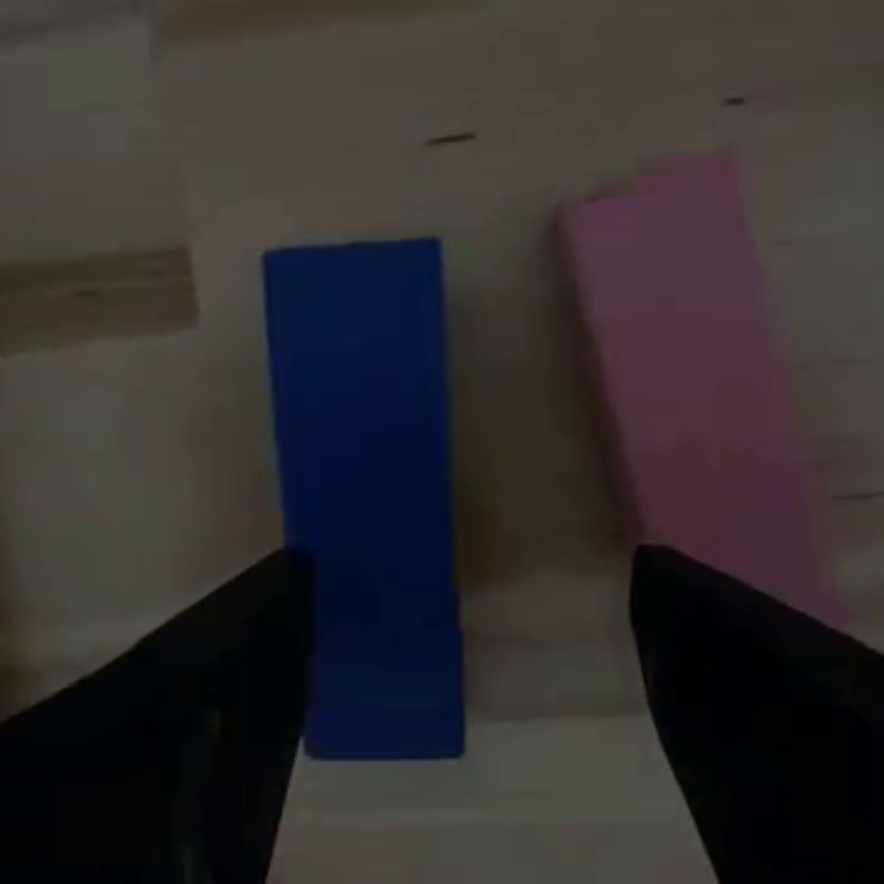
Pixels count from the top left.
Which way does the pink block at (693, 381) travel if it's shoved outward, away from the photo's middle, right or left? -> right
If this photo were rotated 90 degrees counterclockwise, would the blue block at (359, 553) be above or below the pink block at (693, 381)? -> below
